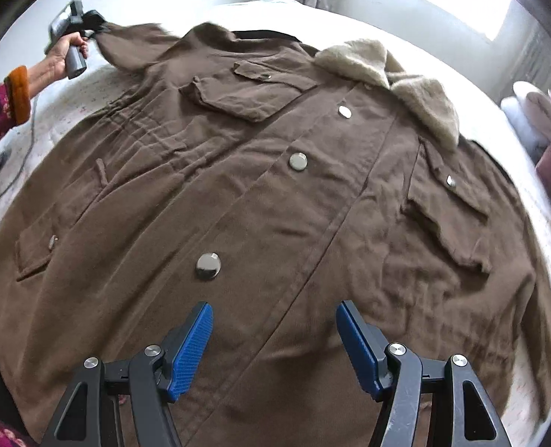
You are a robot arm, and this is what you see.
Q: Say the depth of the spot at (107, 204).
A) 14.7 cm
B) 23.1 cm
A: A) 14.7 cm
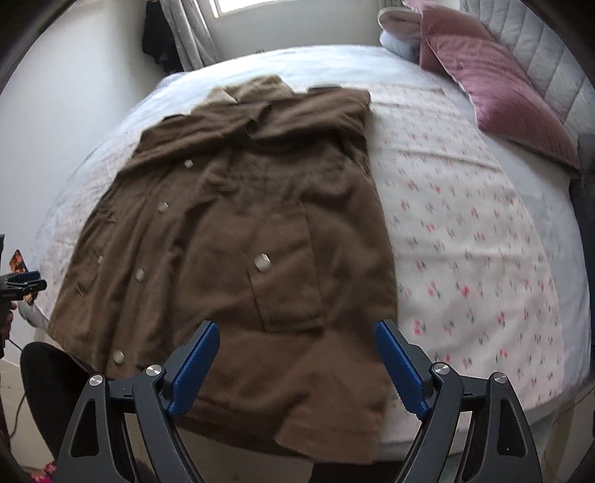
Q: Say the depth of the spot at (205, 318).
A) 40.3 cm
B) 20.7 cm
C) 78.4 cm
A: B) 20.7 cm
